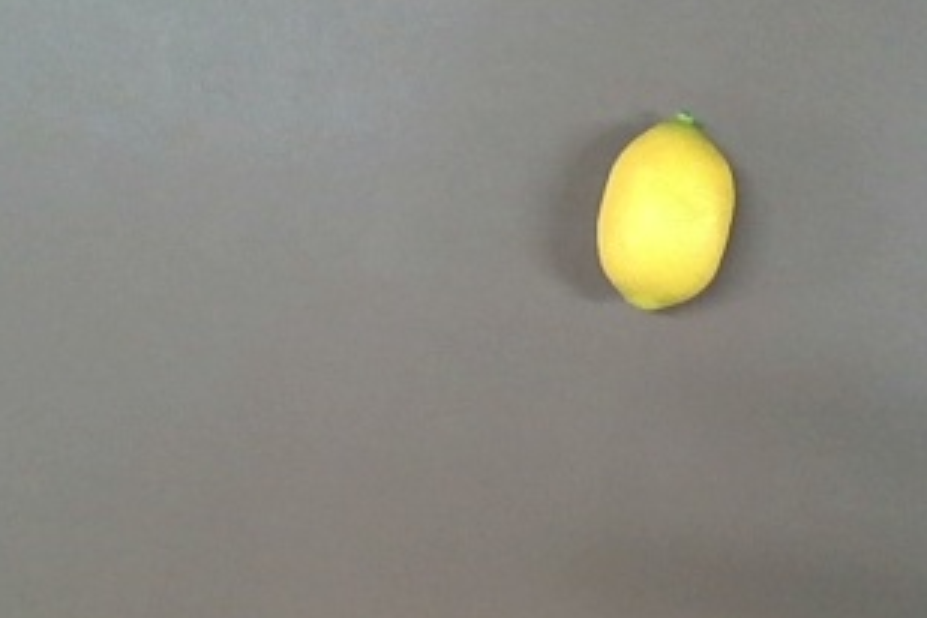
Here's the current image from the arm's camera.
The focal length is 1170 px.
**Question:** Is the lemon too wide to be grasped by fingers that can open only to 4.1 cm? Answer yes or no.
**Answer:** yes

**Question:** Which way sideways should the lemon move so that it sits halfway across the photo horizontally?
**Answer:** left

